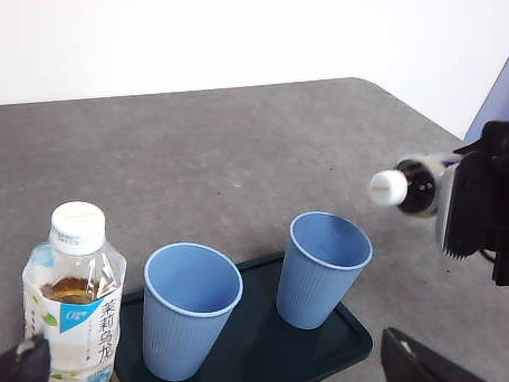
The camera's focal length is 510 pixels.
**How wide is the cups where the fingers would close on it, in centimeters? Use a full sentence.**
A gripper closing on the cups needs an opening of about 7.5 cm.

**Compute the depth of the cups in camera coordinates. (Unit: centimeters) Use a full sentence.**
In this image, the depth of the cups is roughly 47.5 cm.

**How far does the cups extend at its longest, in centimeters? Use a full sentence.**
Measured end to end, the cups is approximately 12.3 cm.

